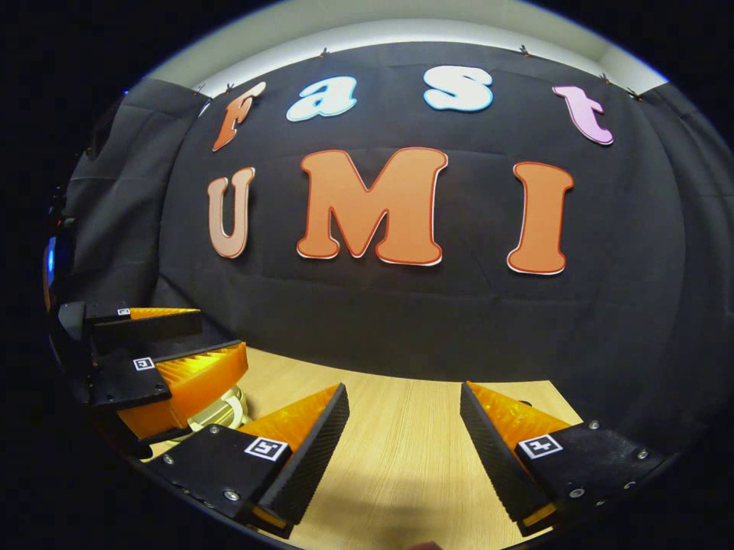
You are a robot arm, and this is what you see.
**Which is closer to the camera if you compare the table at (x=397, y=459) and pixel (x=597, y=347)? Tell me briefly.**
Of the table at (x=397, y=459) and pixel (x=597, y=347), the camera is closer to the table at (x=397, y=459).

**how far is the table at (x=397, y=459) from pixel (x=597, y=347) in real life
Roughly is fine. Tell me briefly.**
Taking depth into account, pixel (x=597, y=347) and the table at (x=397, y=459) are 65 cm apart.

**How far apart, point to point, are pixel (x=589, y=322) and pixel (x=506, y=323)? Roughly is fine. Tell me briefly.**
The estimated distance from pixel (x=506, y=323) to pixel (x=589, y=322) is 27 cm.

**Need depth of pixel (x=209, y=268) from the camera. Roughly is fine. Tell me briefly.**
The distance from the camera to pixel (x=209, y=268) is 74 cm.

